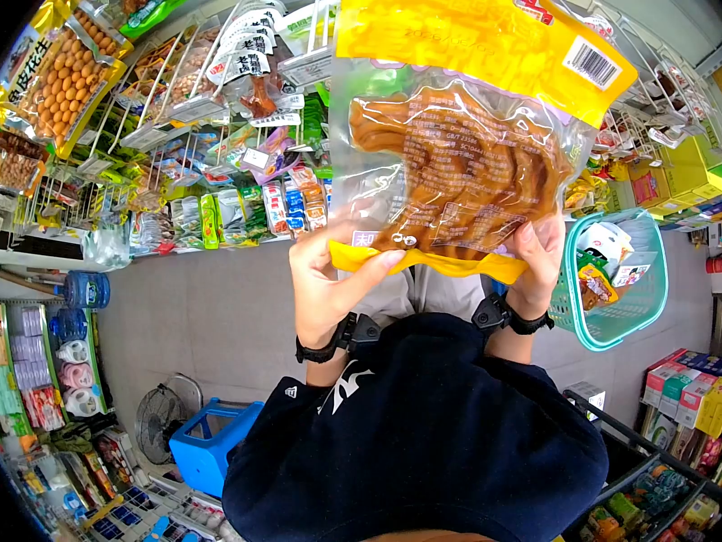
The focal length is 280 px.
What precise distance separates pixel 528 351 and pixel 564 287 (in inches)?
11.88

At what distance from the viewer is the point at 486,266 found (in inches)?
8.79

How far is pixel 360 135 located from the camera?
0.132m

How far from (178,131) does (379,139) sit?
0.795 metres

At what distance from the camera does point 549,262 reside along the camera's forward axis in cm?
17.7

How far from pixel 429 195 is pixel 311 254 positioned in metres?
0.096

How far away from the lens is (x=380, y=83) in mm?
110

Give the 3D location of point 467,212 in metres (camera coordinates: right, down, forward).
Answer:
(0.066, -0.036, 0.162)

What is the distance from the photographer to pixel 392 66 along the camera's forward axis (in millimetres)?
100

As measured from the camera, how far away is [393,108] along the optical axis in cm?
11.9

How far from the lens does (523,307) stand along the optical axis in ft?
0.849

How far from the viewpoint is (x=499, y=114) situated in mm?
118

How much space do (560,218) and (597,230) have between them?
0.476m

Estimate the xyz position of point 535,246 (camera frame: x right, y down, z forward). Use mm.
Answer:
(127, -18, 174)

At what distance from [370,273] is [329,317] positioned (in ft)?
0.181

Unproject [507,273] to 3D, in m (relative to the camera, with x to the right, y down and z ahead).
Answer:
(0.132, 0.003, 0.227)

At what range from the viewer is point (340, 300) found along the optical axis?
21.1cm

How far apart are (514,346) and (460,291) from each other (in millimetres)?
263
